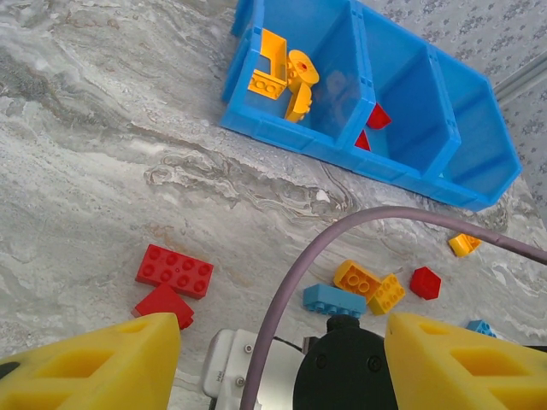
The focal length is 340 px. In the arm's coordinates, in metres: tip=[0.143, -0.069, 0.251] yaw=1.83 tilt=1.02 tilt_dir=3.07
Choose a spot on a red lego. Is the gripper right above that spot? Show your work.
Red lego: at (185, 273)
Going straight down, the gripper lands at: (150, 366)
Offset right in the picture ≈ 0.014 m
Offset up in the picture ≈ 0.078 m
Picture right, in the arm's axes = (cos(yaw), sin(yaw)) = (cos(1.83), sin(1.83)) = (-0.256, 0.967)
Picture up, in the arm's axes = (-sin(yaw), cos(yaw)) = (-0.967, -0.256)
Move = offset right * picture right + offset up * picture up = 0.014 * (-0.256, 0.967) + 0.078 * (-0.967, -0.256) = (-0.079, -0.006) m
Target = tip + move = (0.143, -0.069) + (-0.079, -0.006) = (0.064, -0.075) m
Length of the move = sqrt((-0.079)^2 + (-0.006)^2) = 0.079 m
Lined up (within 0.02 m)? 0.079 >= 0.02, so no
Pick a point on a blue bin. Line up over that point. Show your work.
Blue bin: at (445, 149)
Going straight down, the gripper lands at: (150, 366)
Offset right in the picture ≈ 0.324 m
Offset up in the picture ≈ 0.274 m
Picture right, in the arm's axes = (cos(yaw), sin(yaw)) = (cos(1.83), sin(1.83)) = (-0.256, 0.967)
Picture up, in the arm's axes = (-sin(yaw), cos(yaw)) = (-0.967, -0.256)
Move = offset right * picture right + offset up * picture up = 0.324 * (-0.256, 0.967) + 0.274 * (-0.967, -0.256) = (-0.348, 0.243) m
Target = tip + move = (0.143, -0.069) + (-0.348, 0.243) = (-0.205, 0.174) m
Length of the move = sqrt((-0.348)^2 + 0.243^2) = 0.424 m
Lined up before moving (within 0.02 m)? 0.424 >= 0.02, so no
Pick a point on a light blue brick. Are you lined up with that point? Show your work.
Light blue brick: at (326, 299)
Going straight down, the gripper lands at: (150, 366)
Offset right in the picture ≈ 0.162 m
Offset up in the picture ≈ 0.068 m
Picture right, in the arm's axes = (cos(yaw), sin(yaw)) = (cos(1.83), sin(1.83)) = (-0.256, 0.967)
Picture up, in the arm's axes = (-sin(yaw), cos(yaw)) = (-0.967, -0.256)
Move = offset right * picture right + offset up * picture up = 0.162 * (-0.256, 0.967) + 0.068 * (-0.967, -0.256) = (-0.107, 0.139) m
Target = tip + move = (0.143, -0.069) + (-0.107, 0.139) = (0.036, 0.070) m
Length of the move = sqrt((-0.107)^2 + 0.139^2) = 0.175 m
Lined up (within 0.02 m)? 0.175 >= 0.02, so no
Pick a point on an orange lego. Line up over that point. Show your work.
Orange lego: at (352, 278)
Going straight down, the gripper lands at: (150, 366)
Offset right in the picture ≈ 0.207 m
Offset up in the picture ≈ 0.099 m
Picture right, in the arm's axes = (cos(yaw), sin(yaw)) = (cos(1.83), sin(1.83)) = (-0.256, 0.967)
Picture up, in the arm's axes = (-sin(yaw), cos(yaw)) = (-0.967, -0.256)
Move = offset right * picture right + offset up * picture up = 0.207 * (-0.256, 0.967) + 0.099 * (-0.967, -0.256) = (-0.149, 0.175) m
Target = tip + move = (0.143, -0.069) + (-0.149, 0.175) = (-0.006, 0.106) m
Length of the move = sqrt((-0.149)^2 + 0.175^2) = 0.230 m
Lined up before moving (within 0.02 m)? 0.230 >= 0.02, so no
